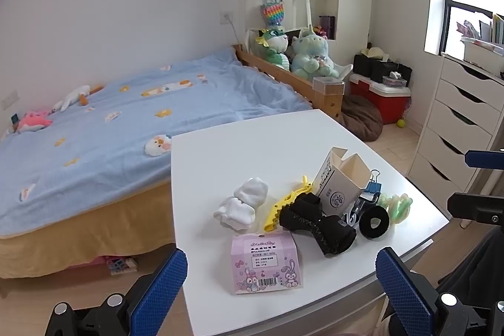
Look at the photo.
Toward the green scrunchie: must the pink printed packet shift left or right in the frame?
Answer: right
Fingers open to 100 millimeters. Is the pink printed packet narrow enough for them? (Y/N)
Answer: Y
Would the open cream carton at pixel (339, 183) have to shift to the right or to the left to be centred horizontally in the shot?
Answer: left
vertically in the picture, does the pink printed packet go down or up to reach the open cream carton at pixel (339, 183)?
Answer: up
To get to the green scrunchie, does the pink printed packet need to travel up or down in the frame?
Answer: up
